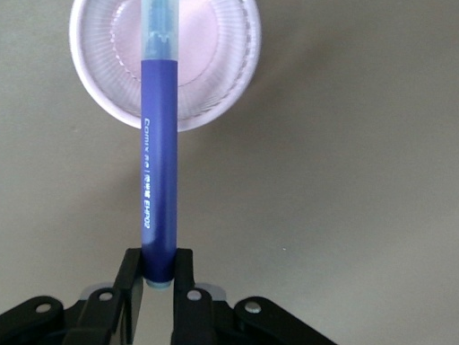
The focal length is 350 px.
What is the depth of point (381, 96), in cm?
28.0
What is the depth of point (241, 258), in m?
0.325
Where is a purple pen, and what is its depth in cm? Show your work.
Location: (158, 180)
Edges: (141, 126), (177, 126)
Span in the image = 177 − 141 = 36 px
True span ≈ 1.5 cm
Depth = focal length × true span / span in the image = 350 × 1.5 / 36 = 14.6 cm
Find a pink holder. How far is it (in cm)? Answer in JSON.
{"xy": [236, 85], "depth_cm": 17.6}
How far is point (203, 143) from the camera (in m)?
0.287
